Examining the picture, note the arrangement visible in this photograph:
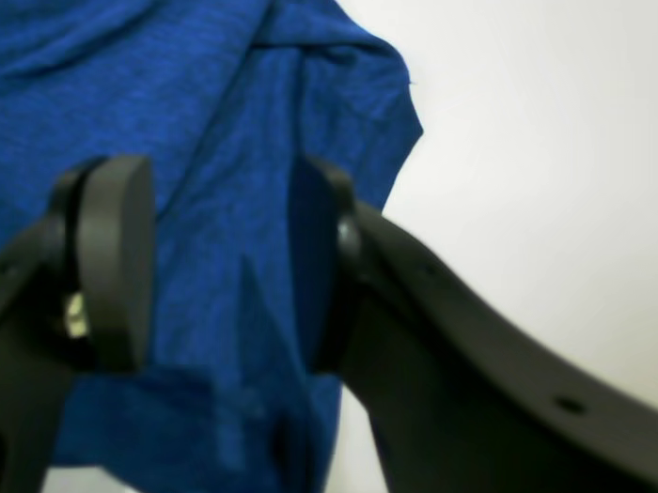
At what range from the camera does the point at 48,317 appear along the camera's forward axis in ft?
0.263

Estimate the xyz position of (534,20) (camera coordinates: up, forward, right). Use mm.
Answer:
(94, 224, 83)

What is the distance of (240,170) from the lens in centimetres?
18.8

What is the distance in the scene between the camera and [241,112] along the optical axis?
0.187 m

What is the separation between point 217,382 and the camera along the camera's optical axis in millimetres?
188

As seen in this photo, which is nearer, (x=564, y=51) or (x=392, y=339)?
(x=392, y=339)

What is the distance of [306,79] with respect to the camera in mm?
193

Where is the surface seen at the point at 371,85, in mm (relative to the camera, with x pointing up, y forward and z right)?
(61, 197, 15)

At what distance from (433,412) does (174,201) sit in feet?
0.447

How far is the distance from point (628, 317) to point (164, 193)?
197mm

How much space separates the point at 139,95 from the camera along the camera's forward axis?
176mm

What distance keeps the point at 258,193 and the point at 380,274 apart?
0.112m

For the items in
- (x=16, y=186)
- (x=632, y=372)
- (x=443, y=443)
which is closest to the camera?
(x=443, y=443)

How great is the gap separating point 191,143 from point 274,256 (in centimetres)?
5.2

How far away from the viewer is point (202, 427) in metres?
0.184

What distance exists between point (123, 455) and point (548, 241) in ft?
0.606

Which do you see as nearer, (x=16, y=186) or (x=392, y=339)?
(x=392, y=339)

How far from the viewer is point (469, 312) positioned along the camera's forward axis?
7.4cm

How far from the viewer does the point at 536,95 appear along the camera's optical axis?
225mm

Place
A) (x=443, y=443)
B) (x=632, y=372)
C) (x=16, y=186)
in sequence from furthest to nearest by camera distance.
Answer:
(x=632, y=372) > (x=16, y=186) > (x=443, y=443)

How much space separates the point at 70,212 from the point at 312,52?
135 millimetres

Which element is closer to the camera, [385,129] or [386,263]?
[386,263]

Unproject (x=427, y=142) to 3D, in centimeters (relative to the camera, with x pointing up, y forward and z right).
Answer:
(4.2, 21.2, 3.8)
